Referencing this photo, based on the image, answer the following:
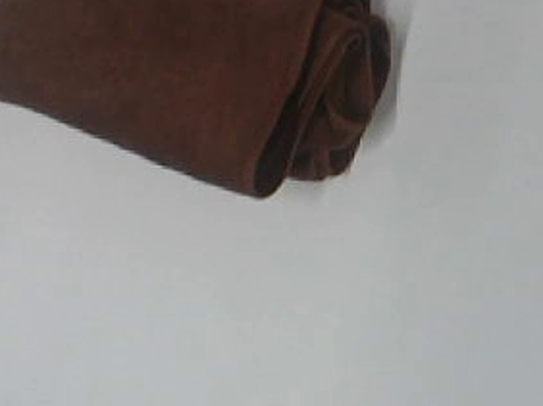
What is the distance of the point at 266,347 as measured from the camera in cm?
40.7

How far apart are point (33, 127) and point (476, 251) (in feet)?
0.679

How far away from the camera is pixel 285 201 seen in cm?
41.1

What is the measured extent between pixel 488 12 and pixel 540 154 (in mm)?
63

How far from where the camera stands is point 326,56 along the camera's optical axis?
37.2 centimetres

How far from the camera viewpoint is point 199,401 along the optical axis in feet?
1.355

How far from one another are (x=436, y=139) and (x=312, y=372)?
11.0 centimetres

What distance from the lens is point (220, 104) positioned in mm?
374

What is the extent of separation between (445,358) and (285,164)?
0.336 feet

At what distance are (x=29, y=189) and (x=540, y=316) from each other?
0.232 metres

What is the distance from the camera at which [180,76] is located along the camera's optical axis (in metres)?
0.381

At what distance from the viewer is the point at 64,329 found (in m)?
0.434

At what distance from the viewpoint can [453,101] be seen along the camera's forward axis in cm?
39.6

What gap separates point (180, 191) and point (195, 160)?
5.0 centimetres

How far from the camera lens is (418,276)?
0.393 m

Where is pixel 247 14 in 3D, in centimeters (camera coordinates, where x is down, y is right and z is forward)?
(-7.2, -0.9, 37.4)

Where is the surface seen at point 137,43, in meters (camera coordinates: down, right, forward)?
(-0.063, -0.053, 0.389)

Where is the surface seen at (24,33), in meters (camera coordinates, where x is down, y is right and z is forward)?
(-0.069, -0.101, 0.406)
